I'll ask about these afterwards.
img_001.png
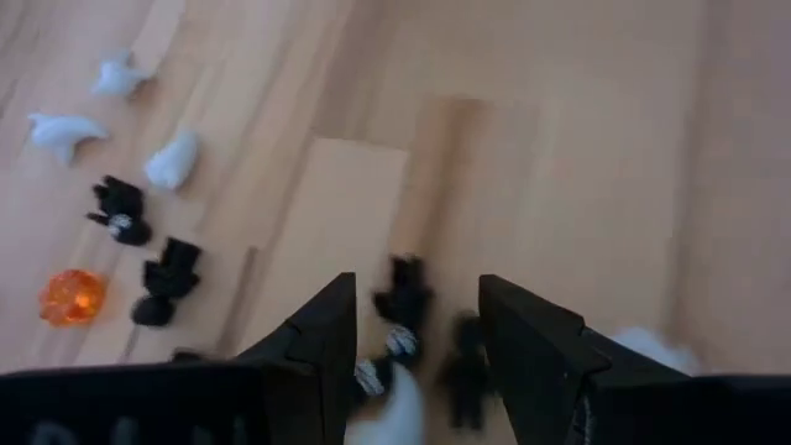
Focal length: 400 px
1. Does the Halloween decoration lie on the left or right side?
Left
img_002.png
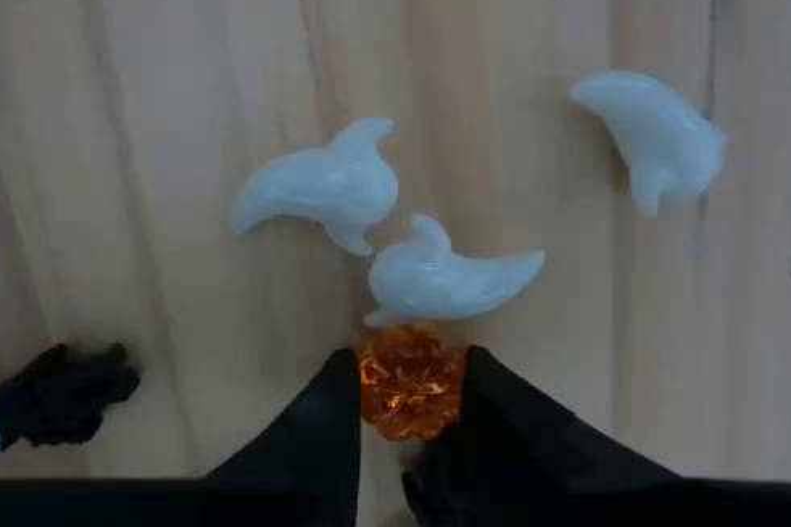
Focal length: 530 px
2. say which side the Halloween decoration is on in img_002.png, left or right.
Left
